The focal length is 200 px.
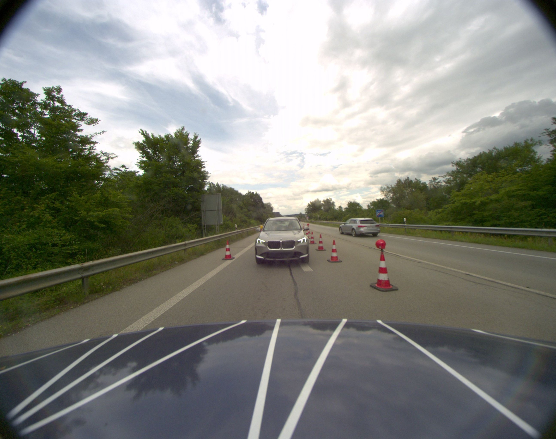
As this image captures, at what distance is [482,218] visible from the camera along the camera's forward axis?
13.4 metres

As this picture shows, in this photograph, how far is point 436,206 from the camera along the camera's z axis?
61.5 metres

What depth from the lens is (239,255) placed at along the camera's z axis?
9.33 meters

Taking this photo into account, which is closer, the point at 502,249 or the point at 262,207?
the point at 502,249

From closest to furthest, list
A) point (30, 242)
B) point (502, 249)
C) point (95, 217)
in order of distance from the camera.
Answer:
point (30, 242) → point (95, 217) → point (502, 249)

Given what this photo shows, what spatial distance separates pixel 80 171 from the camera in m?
7.22

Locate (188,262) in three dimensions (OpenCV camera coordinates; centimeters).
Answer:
(-370, 165, 798)

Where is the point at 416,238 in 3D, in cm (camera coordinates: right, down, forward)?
(930, 114, 1323)

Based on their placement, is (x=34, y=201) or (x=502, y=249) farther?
(x=502, y=249)

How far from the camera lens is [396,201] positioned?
145 feet

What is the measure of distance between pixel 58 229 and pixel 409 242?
15533 mm

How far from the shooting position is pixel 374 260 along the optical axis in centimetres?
735

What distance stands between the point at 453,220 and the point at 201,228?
22.7 meters

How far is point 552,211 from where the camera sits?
1224 cm

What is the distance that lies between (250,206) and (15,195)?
4189 cm

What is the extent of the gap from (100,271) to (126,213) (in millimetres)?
3760

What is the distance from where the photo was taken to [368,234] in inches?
522

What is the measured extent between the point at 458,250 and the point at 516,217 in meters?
6.99

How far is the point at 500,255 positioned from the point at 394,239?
5986 mm

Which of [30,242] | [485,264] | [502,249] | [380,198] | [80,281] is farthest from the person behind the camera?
[380,198]

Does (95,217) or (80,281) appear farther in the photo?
(95,217)

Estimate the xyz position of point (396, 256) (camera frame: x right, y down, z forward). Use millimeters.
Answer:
(4659, 1393, 7751)

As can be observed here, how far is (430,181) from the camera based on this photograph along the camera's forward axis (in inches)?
2460
